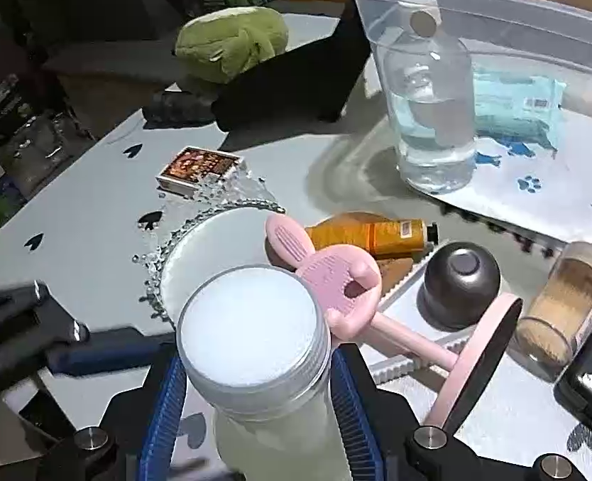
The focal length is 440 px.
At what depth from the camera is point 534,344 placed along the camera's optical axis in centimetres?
25.7

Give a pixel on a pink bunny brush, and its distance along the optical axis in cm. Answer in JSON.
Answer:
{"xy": [327, 274], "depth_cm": 30.8}

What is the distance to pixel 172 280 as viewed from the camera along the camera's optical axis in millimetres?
388

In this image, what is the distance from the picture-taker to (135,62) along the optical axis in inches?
54.50

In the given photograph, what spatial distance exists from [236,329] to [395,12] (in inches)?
9.37

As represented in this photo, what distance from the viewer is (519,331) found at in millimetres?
265

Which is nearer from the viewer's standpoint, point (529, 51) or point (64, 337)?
point (64, 337)

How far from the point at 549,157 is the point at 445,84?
0.526ft

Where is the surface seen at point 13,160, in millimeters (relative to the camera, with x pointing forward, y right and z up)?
(1867, -1421, 410)

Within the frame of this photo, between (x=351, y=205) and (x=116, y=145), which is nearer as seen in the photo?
(x=351, y=205)

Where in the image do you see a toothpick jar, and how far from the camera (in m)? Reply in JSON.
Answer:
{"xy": [561, 310], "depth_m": 0.250}

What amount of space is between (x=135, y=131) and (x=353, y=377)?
574 mm

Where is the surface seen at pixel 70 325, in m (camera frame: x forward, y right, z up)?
(0.156, -0.089, -0.034)

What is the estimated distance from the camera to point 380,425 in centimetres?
8.8

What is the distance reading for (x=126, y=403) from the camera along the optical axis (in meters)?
0.09

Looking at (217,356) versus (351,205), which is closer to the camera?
(217,356)

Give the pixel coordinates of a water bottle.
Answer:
(430, 111)

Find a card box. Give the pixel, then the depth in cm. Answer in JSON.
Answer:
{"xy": [199, 168], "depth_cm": 45.8}

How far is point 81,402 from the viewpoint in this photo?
0.32 meters

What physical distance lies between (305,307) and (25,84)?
7.917 ft

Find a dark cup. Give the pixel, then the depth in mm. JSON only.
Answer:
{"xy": [462, 281], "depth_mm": 275}

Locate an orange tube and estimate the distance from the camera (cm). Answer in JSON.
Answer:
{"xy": [370, 235], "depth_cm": 34.3}

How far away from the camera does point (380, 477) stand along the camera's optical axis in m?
0.07
